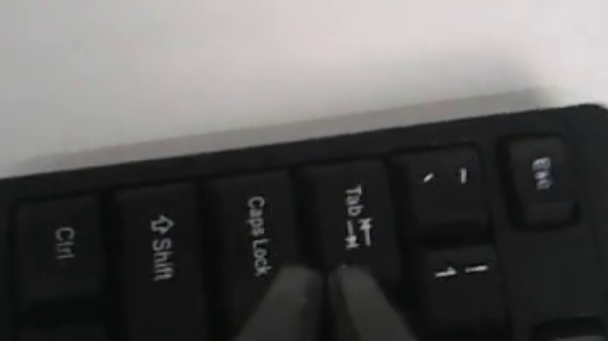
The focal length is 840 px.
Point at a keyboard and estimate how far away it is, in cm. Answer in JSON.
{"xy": [97, 287], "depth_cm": 16.1}
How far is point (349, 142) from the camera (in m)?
0.17
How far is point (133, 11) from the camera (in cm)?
19.6
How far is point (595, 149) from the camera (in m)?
0.17
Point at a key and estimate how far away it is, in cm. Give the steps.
Position in the image: (157, 219)
Edge pixels: (122, 295), (202, 289)
Apparent span = √((202 - 122)² + (295 - 289)²) = 80 px
Actual span ≈ 1.5 cm
Depth = focal length · actual span / apparent span = 840 · 1.5 / 80 = 15.8 cm
